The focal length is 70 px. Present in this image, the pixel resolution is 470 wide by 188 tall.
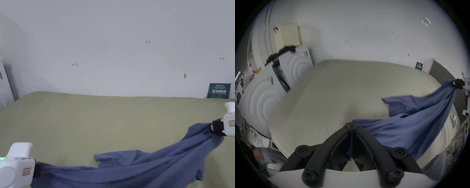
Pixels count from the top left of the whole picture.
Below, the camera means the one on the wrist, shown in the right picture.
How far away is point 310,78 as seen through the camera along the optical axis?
606mm

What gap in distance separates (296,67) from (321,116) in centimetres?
78.1

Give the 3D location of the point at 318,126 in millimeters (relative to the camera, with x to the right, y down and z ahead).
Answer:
(-165, 154, 289)

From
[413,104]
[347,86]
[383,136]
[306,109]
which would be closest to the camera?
[383,136]

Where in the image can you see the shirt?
[413, 124]

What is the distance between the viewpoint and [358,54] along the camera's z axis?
927 millimetres

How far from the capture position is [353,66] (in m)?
0.737

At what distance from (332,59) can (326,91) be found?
811 millimetres

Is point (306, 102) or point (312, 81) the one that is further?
point (312, 81)

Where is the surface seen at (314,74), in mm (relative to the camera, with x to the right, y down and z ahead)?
(-405, -204, 642)

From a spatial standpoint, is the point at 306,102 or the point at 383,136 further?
the point at 306,102

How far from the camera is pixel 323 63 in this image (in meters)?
0.890

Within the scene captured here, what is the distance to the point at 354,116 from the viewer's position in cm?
32.1

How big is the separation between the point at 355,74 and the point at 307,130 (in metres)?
0.534

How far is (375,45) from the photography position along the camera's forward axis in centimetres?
78.3

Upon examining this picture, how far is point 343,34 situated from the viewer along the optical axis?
2.404 ft

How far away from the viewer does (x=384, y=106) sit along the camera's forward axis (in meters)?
0.347

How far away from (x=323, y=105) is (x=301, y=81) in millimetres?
455
